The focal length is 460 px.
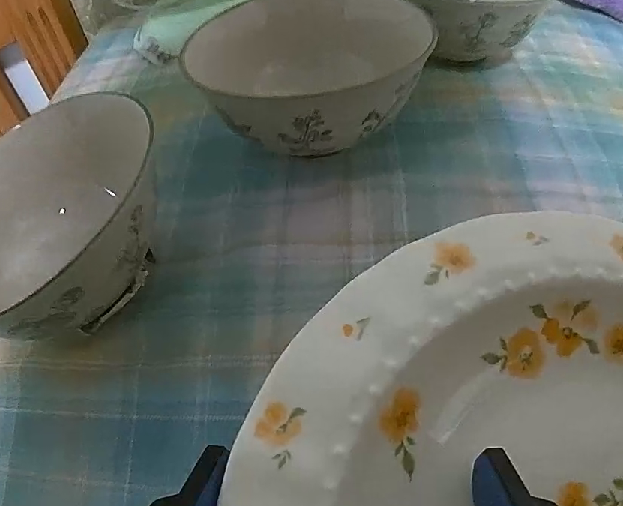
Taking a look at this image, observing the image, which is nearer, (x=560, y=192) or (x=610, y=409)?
(x=610, y=409)

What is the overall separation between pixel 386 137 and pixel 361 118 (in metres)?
0.062

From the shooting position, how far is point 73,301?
0.153m

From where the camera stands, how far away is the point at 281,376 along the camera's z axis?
10.8 centimetres

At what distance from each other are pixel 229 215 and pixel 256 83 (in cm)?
7.9

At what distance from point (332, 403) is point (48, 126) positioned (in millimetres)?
202

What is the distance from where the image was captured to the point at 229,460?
97 mm

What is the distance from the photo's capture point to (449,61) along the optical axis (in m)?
0.307

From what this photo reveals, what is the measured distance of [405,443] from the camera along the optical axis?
0.110 meters

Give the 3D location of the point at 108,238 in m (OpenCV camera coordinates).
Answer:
(-0.070, -0.007, 0.149)

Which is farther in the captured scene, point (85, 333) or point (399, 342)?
point (85, 333)

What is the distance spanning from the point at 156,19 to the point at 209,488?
1.353 ft

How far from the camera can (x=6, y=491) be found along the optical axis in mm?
161

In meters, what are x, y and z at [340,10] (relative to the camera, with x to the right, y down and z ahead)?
(0.014, -0.145, 0.247)

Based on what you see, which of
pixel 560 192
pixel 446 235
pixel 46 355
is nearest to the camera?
pixel 446 235

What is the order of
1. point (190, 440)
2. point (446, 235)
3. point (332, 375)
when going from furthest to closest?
point (190, 440) → point (446, 235) → point (332, 375)

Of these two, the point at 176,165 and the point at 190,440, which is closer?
the point at 190,440

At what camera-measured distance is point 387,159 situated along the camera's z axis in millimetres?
247

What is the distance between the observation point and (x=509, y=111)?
0.267 metres

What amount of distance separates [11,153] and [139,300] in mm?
107

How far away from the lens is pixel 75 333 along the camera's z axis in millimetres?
206

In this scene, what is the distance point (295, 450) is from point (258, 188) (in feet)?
0.556

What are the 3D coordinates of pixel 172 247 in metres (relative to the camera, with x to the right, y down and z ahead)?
(-0.071, -0.004, 0.229)
